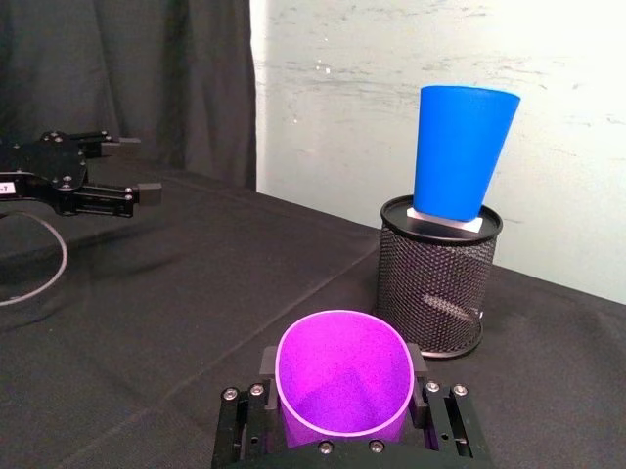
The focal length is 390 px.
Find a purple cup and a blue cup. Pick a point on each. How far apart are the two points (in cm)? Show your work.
Purple cup: pixel (344, 363), depth: about 16.8 cm
Blue cup: pixel (466, 121), depth: about 23.2 cm
Difference across the image: about 14.8 cm
Depth difference = 23.2 - 16.8 = 6.4 cm
Total distance = sqrt(difference across the image^2 + depth difference^2) = sqrt(14.8^2 + 6.4^2) = 16.1 cm
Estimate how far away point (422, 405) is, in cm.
13.8
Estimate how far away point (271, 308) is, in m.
0.336
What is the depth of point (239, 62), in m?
0.848
